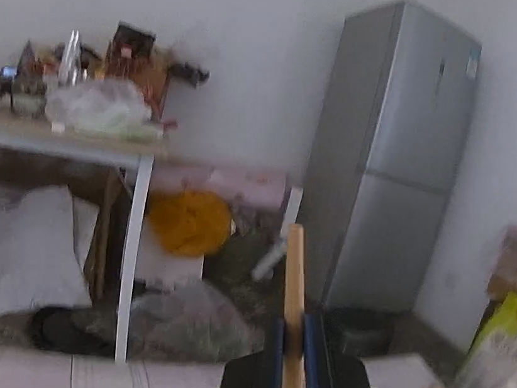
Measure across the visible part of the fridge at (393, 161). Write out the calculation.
Real span ≈ 83.4 cm
Opposite edges: (313, 141), (457, 177)
Apparent span = √((457 - 313)² + (177 - 141)²) = 148 px
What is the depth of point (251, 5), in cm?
190.4
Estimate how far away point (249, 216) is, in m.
1.986
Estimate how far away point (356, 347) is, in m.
1.417
